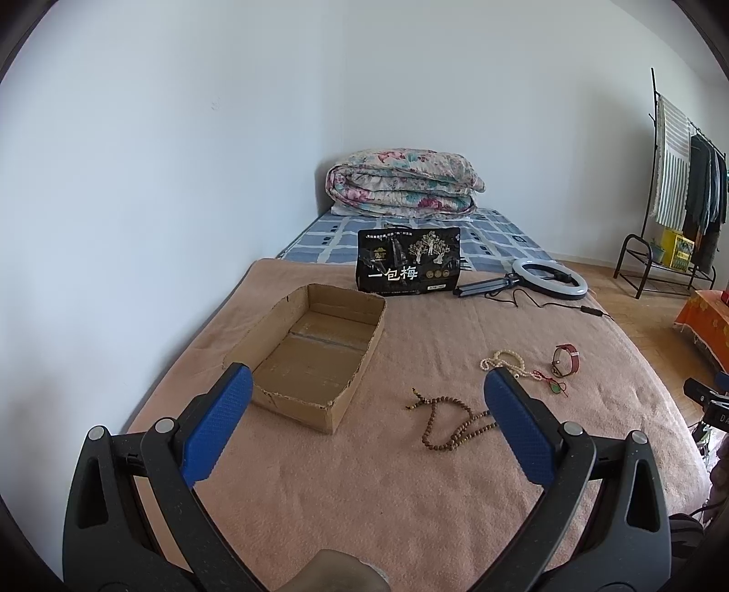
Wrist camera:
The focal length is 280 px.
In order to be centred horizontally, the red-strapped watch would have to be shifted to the left.
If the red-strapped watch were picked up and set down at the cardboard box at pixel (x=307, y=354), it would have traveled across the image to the left.
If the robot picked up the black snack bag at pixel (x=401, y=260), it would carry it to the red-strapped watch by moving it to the right in the frame.
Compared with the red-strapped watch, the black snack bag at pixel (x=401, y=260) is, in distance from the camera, farther.
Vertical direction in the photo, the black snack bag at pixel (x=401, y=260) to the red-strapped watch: down.
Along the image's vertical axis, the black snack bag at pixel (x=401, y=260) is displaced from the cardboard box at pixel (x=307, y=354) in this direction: up.
